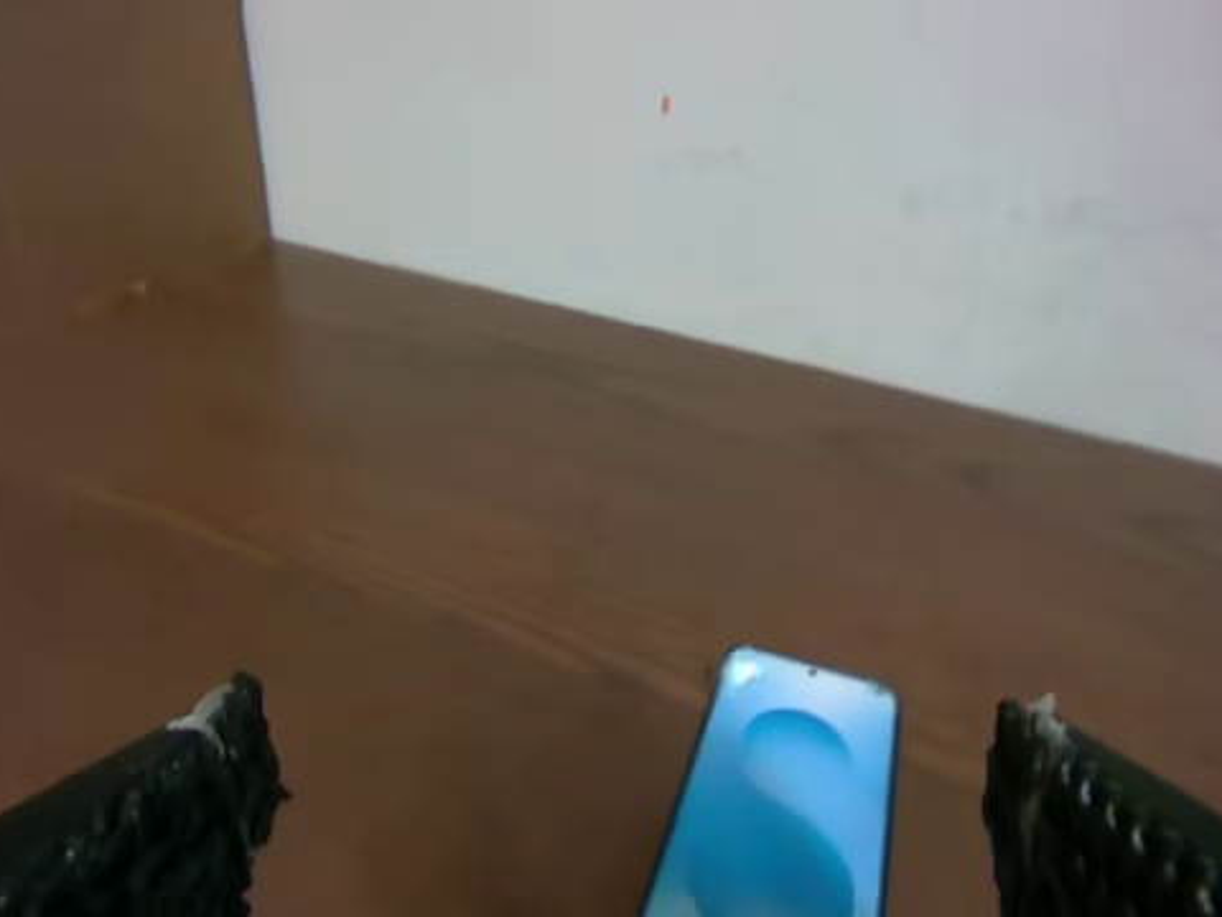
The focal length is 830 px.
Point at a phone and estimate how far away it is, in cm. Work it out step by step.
Position in the image: (777, 826)
Edges: (687, 780), (892, 798)
Size in pixels = sqrt((892 - 687)^2 + (798 - 780)^2) = 206 px
Actual size: about 7.7 cm
Distance = focal length * actual size / size in pixels = 830 * 7.7 / 206 = 31.0 cm
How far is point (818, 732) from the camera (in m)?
0.33
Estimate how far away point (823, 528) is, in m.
0.46
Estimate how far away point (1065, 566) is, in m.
0.45
